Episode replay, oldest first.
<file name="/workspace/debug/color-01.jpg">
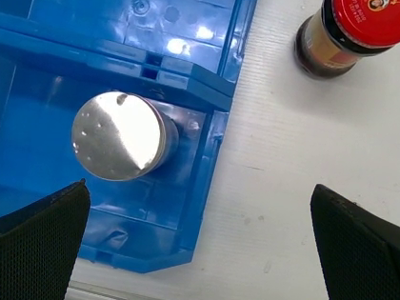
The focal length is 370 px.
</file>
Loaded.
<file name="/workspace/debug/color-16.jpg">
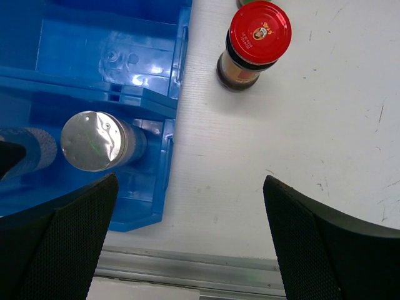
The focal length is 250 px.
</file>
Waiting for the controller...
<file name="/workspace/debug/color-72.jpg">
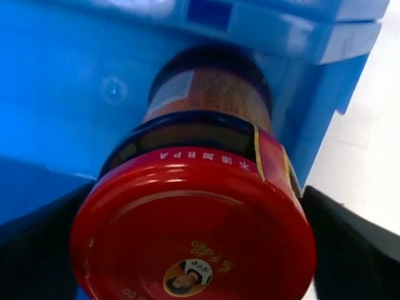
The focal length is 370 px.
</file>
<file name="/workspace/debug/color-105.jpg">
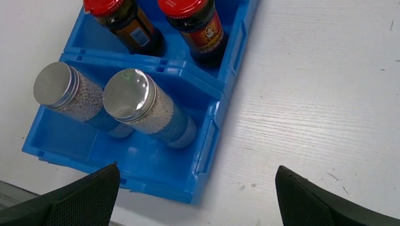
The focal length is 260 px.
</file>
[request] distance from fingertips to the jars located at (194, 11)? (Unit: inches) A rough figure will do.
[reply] 9 inches
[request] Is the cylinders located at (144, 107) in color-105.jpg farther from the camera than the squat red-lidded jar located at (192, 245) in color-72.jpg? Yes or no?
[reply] yes
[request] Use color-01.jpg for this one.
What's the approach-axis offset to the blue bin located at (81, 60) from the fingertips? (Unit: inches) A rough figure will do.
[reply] 6 inches
